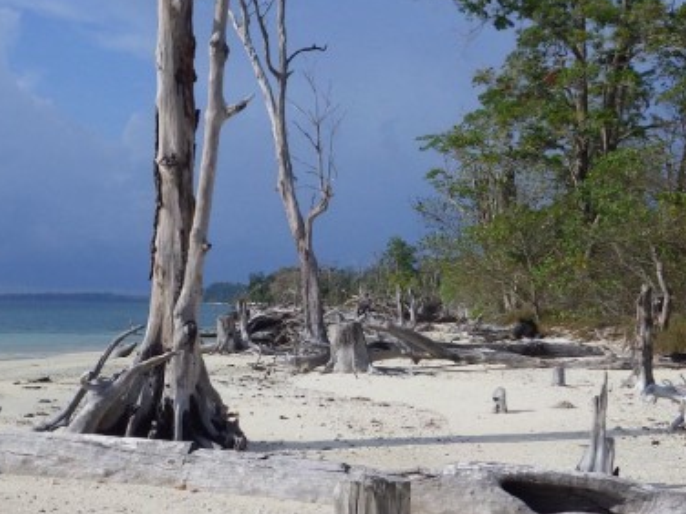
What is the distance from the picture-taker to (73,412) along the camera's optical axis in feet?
25.7

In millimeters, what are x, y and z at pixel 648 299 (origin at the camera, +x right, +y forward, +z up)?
(2975, 10466, -420)

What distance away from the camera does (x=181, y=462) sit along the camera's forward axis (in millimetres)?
6302

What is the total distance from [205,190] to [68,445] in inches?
94.8

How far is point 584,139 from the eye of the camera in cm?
2623

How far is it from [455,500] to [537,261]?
20.3m

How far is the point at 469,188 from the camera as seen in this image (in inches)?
1181

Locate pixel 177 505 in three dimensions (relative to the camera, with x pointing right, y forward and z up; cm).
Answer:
(-95, 590, -143)

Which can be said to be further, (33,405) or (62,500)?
(33,405)

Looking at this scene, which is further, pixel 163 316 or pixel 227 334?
pixel 227 334

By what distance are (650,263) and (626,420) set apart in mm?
10511

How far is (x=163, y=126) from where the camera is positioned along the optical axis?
321 inches

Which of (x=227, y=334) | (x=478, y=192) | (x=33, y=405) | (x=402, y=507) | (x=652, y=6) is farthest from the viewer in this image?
(x=478, y=192)

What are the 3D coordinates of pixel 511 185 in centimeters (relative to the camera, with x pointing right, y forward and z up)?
(456, 2880, 196)

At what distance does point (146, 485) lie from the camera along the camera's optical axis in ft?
20.7

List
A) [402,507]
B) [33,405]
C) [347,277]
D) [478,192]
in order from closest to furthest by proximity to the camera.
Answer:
[402,507] → [33,405] → [478,192] → [347,277]

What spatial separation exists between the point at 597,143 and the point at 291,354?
12.8 meters

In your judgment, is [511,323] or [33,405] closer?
[33,405]

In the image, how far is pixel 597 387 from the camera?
12.6m

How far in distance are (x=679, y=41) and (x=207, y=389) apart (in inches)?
689

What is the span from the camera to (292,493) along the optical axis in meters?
5.89

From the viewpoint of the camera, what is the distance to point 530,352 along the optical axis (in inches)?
636

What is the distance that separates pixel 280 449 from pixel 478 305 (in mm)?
21045
